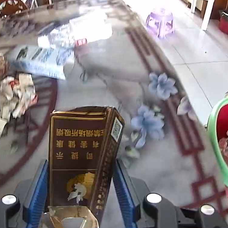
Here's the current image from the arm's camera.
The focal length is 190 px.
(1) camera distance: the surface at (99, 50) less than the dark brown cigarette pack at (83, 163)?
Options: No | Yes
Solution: No
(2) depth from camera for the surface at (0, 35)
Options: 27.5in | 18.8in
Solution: 18.8in
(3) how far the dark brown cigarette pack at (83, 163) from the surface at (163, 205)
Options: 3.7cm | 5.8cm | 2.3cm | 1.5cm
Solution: 5.8cm
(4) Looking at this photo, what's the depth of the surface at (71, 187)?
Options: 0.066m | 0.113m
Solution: 0.113m
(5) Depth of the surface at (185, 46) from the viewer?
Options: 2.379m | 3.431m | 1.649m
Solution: 1.649m
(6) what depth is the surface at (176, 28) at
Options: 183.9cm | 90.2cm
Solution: 183.9cm
